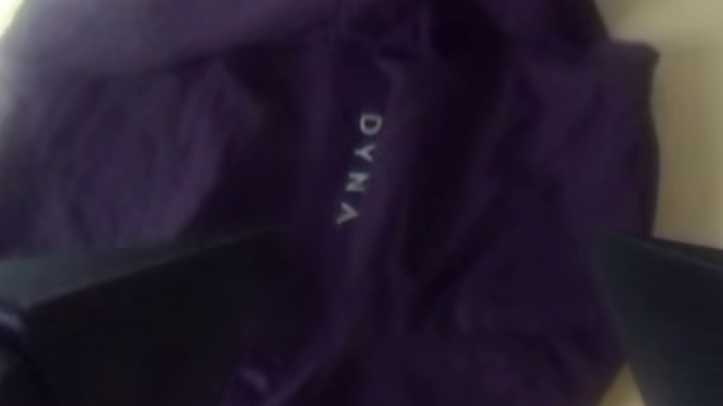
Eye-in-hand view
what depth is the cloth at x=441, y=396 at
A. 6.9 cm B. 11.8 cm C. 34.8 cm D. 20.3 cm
D
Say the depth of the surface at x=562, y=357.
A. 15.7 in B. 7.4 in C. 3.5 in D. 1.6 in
B
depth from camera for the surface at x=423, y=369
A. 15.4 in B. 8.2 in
B
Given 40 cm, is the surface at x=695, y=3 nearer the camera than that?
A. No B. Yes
B
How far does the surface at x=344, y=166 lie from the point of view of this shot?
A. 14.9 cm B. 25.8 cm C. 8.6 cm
B
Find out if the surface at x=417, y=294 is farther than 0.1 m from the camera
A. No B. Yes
B
